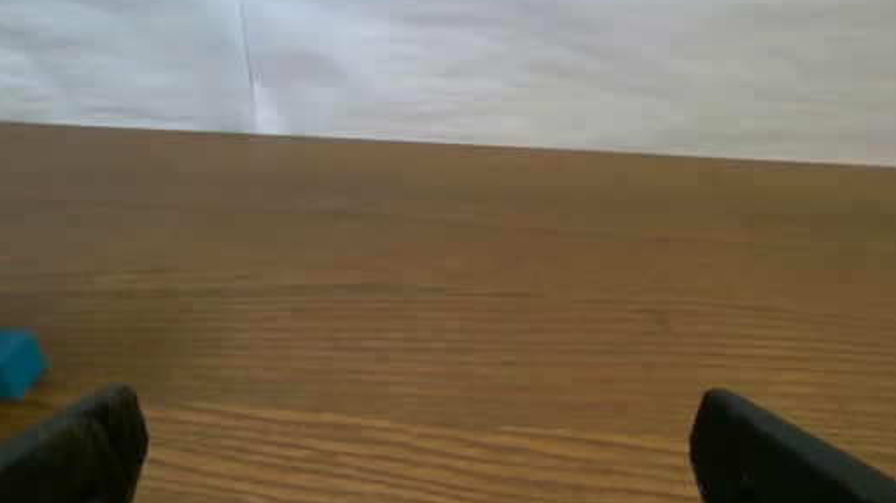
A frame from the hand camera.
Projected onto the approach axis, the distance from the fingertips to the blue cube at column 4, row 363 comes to 16.4 cm.
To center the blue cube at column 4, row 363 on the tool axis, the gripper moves 22.6 cm left and 13.2 cm down.
